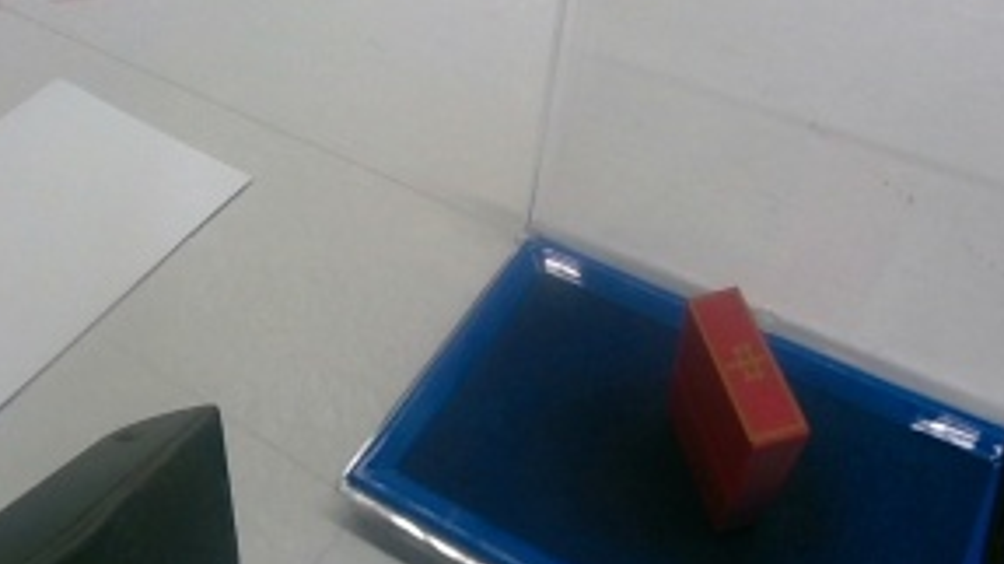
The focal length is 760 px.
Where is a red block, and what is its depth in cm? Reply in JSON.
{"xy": [732, 401], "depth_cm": 13.1}
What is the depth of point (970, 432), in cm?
16.9
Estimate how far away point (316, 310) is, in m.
0.220
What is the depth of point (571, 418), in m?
0.178
